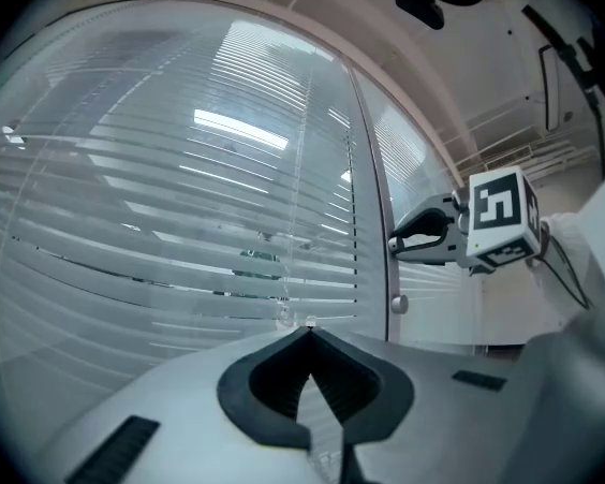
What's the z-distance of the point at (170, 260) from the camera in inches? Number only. 5.0
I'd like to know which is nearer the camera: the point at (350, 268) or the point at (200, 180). point at (200, 180)
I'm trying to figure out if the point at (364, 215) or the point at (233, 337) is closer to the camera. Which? point at (233, 337)
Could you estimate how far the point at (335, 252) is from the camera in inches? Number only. 8.9
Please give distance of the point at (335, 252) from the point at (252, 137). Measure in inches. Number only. 8.0
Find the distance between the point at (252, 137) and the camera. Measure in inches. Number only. 8.1
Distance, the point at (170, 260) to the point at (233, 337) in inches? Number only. 3.8
